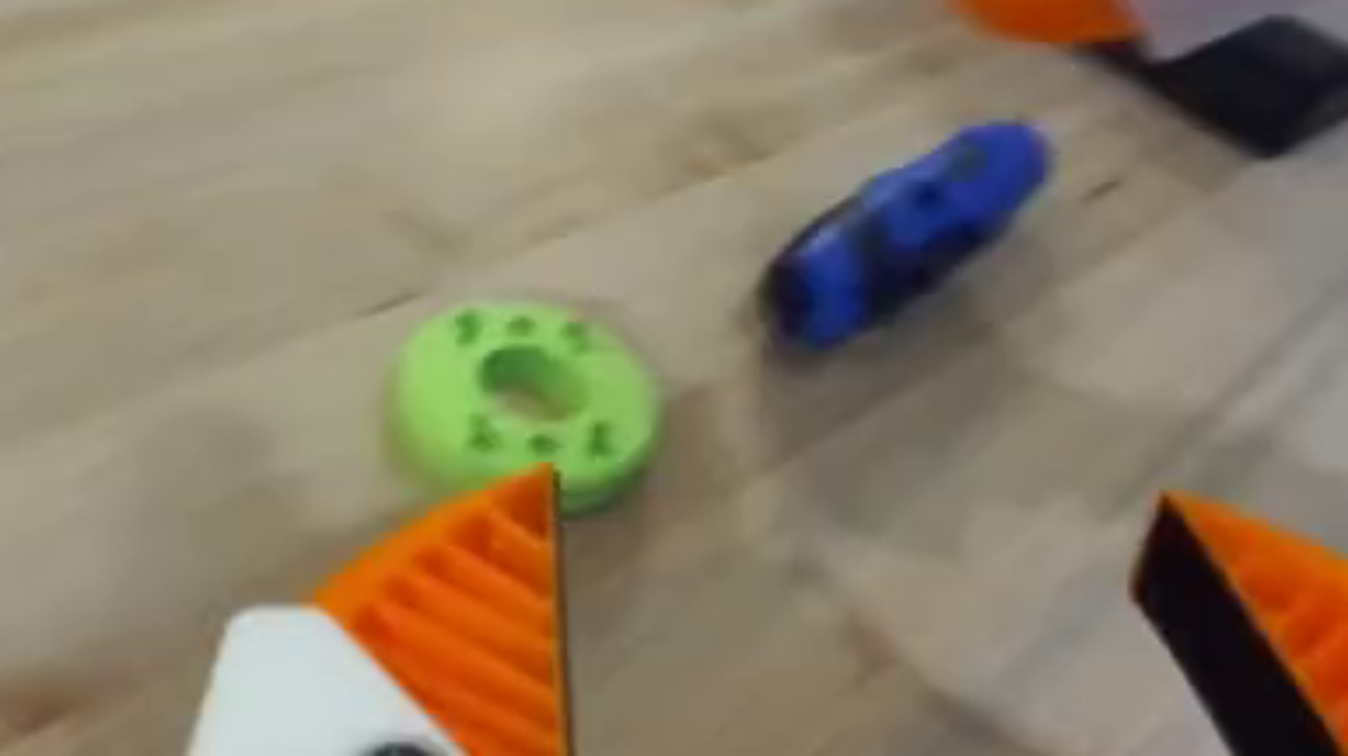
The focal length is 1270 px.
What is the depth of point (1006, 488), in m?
0.480
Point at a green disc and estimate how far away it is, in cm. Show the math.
Position in the image: (523, 390)
Edges: (398, 375), (656, 428)
Span in the image = √((656 - 398)² + (428 - 375)²) = 263 px
Real span ≈ 8.7 cm
Depth = focal length · real span / span in the image = 1270 · 8.7 / 263 = 42.0 cm
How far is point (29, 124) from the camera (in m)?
0.494
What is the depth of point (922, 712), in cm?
39.7
